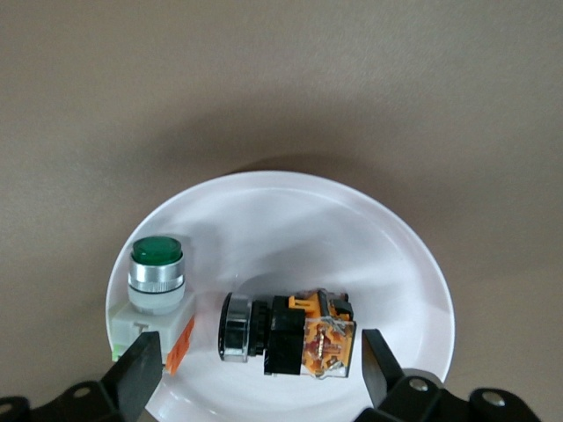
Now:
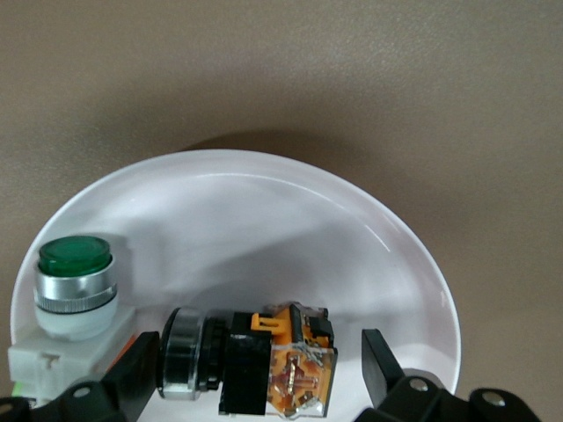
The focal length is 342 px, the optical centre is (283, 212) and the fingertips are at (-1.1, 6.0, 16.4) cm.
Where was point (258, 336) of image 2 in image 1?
[294, 312]
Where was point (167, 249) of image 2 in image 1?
[222, 246]
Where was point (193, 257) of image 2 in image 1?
[242, 252]
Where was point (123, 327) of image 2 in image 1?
[188, 307]
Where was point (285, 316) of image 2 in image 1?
[314, 299]
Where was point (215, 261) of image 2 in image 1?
[259, 255]
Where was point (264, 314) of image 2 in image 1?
[298, 297]
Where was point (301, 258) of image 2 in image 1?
[325, 252]
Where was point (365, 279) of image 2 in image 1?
[376, 268]
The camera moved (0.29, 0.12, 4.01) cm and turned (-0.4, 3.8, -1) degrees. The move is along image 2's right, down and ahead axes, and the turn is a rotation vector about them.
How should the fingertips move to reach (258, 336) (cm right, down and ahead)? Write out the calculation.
Same point in image 1: (294, 312)
Lens distortion: small
Without the rotation = (294, 312) rotated by (0.4, -3.8, 1) degrees = (270, 309)
Parallax in y = 309 - 336 = -27 px
Pixels from centre = 309 - 212 = 97 px
Depth = (focal length · move down - pixels from centre · move ahead) / parallax = (342 · 0.12 - 97 · 4.01) / (-27) = (41.04 - 388.97) / (-27) = -347.93 / (-27) = 12.9 cm
Right of the camera = (x - centre x) · depth / focal length = (258 - 283) · 12.9 / 342 = -0.9 cm
Down from the camera = (y - centre y) · depth / focal length = (336 - 212) · 12.9 / 342 = 4.7 cm
From the fingertips = (right, down, depth) - fingertips = (-0.9, 4.7, 12.9) - (-1.1, 6.0, 16.4) = (0.2, -1.3, -3.5) cm
Between the fingers? maybe
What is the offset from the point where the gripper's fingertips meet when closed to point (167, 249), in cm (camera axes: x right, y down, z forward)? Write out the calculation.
Same point in image 1: (222, 246)
Lens distortion: small
Without the rotation = (222, 246) rotated by (0.4, -3.8, 1) degrees = (198, 243)
Parallax in x = 198 - 167 = 31 px
Pixels from centre = 198 - 283 = -85 px
Depth = (focal length · move right - pixels from centre · move ahead) / parallax = (342 · 0.29 - (-85) · 4.01) / 31 = (99.18 - (-340.85)) / 31 = 440.03 / 31 = 14.2 cm
Right of the camera = (x - centre x) · depth / focal length = (167 - 283) · 14.2 / 342 = -4.8 cm
Down from the camera = (y - centre y) · depth / focal length = (249 - 212) · 14.2 / 342 = 1.5 cm
From the fingertips = (right, down, depth) - fingertips = (-4.8, 1.5, 14.2) - (-1.1, 6.0, 16.4) = (-3.7, -4.5, -2.2) cm
Between the fingers? no
